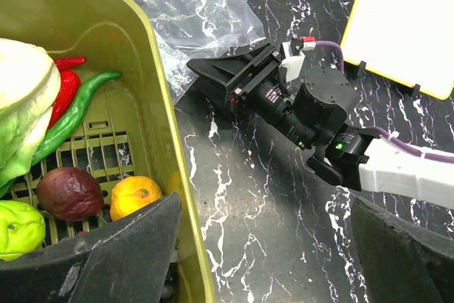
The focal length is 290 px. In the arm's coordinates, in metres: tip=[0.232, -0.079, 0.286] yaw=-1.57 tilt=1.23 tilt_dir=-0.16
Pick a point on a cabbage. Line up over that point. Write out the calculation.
Cabbage: at (23, 70)
Going straight down, the gripper lands at: (187, 237)
Error right in the image: about -0.183 m
Error up in the image: about 0.143 m
Image right, in the arm's axes = (cos(yaw), sin(yaw)) = (cos(-1.57), sin(-1.57)) = (0.001, -1.000)
Image up, in the arm's axes = (-sin(yaw), cos(yaw)) = (1.000, 0.001)
Move = error right * image right + error up * image up = -0.183 * (0.001, -1.000) + 0.143 * (1.000, 0.001) = (0.143, 0.183) m
Target = tip + move = (0.232, -0.079) + (0.143, 0.183) = (0.375, 0.104) m
Distance to move = sqrt(0.143^2 + 0.183^2) = 0.232 m
Lined up before the move (within 0.02 m)? 0.232 >= 0.02, so no
